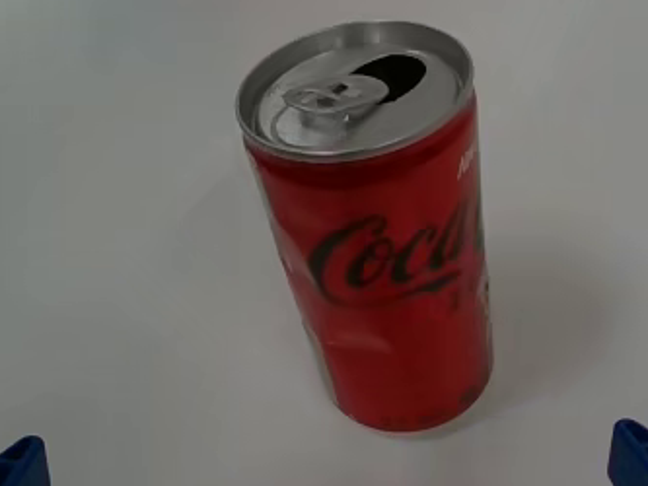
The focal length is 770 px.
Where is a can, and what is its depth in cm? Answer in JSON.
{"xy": [366, 172], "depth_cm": 15.3}
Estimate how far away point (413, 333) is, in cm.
18.7
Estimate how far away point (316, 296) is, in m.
0.185
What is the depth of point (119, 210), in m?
0.322
